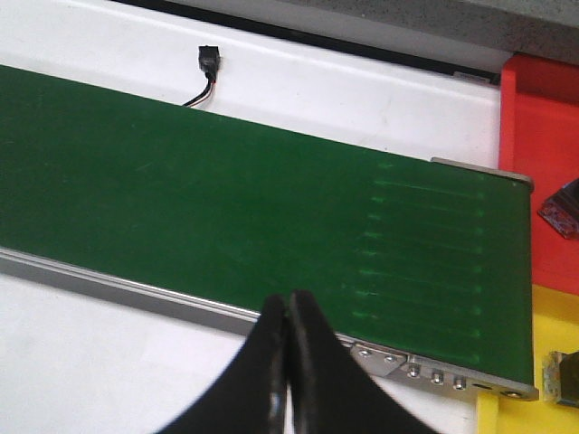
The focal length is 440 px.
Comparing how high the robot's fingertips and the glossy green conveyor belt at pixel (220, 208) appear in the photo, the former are lower.
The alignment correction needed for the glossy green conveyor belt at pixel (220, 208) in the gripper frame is 0.052 meters to the left and 0.042 meters down.
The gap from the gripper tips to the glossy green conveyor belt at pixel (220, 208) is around 0.211 meters.
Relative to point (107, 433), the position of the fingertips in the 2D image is higher.
